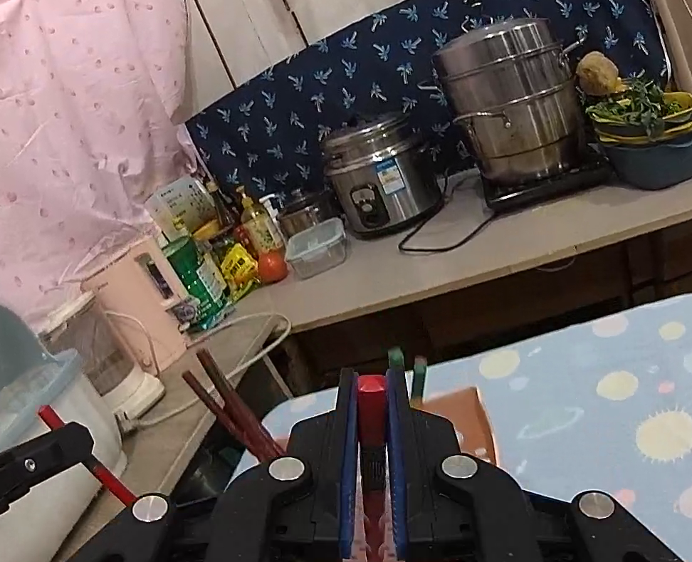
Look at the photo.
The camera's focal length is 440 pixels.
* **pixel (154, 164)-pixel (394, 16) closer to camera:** Pixel (394, 16)
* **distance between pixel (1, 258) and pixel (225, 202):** 71 centimetres
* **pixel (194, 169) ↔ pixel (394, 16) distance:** 81 centimetres
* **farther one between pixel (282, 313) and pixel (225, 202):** Pixel (225, 202)
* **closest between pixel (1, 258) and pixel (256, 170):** Pixel (1, 258)
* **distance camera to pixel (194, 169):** 140 centimetres
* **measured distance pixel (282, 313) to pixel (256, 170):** 66 centimetres
